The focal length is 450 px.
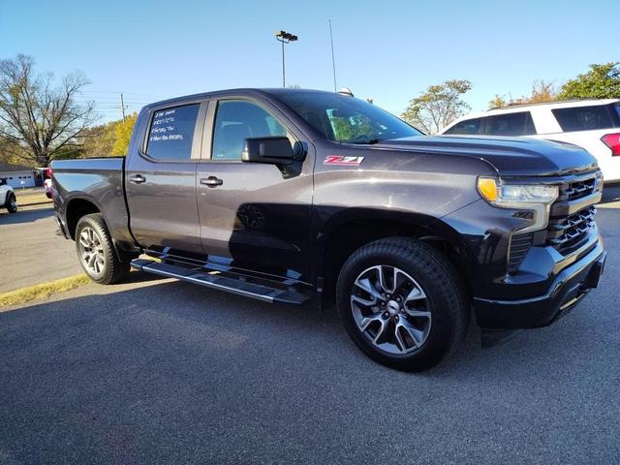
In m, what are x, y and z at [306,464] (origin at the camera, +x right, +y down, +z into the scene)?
(-0.02, 1.08, 2.09)

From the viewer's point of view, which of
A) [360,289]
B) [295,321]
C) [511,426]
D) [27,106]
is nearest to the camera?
[511,426]

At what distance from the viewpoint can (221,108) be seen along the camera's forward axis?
3850mm

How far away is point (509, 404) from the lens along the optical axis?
247 centimetres

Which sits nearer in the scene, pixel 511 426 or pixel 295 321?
pixel 511 426

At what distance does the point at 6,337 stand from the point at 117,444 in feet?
6.87

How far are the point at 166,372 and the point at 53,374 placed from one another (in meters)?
0.79

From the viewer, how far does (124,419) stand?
8.21 ft

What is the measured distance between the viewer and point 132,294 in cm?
469

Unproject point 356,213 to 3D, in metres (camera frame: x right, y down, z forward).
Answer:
(0.30, -0.12, 2.90)

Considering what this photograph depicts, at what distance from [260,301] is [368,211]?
1845 millimetres

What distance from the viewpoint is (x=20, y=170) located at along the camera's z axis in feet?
220

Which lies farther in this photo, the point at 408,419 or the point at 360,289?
the point at 360,289

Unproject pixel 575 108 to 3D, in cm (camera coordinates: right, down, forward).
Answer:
(483, -225, 816)

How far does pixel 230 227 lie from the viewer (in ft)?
12.0

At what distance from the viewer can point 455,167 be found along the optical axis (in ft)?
8.38

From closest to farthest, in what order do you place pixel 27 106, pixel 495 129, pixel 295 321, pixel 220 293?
pixel 295 321 → pixel 220 293 → pixel 495 129 → pixel 27 106

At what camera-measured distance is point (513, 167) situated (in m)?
2.46

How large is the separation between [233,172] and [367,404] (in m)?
1.99

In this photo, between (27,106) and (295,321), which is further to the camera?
(27,106)

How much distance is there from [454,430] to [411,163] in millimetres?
1495

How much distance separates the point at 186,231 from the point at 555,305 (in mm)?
2945

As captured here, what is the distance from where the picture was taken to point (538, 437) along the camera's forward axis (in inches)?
86.1
